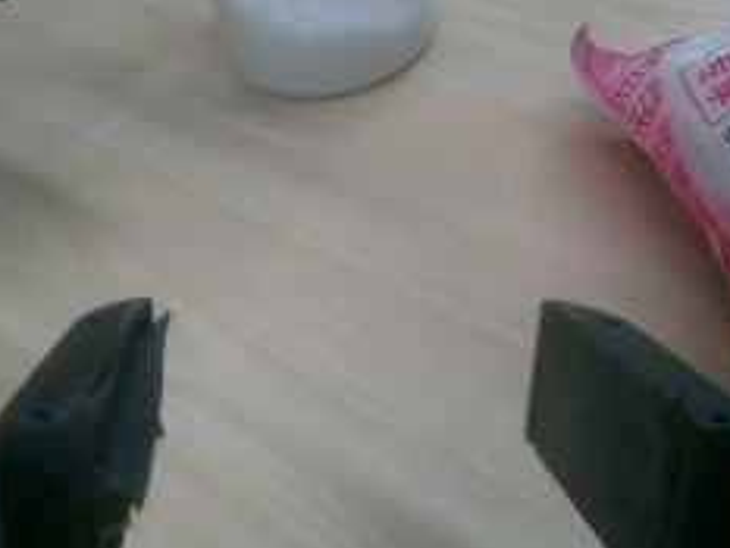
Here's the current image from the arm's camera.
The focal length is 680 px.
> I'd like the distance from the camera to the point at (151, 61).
about 27.1 cm
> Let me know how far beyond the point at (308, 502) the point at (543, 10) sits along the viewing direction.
about 11.0 cm
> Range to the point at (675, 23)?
about 24.4 cm
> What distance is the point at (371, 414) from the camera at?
about 16.1 cm
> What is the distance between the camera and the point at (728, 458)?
about 6.8 cm
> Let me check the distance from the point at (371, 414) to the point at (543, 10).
about 17.3 cm
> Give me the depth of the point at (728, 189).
about 15.2 cm
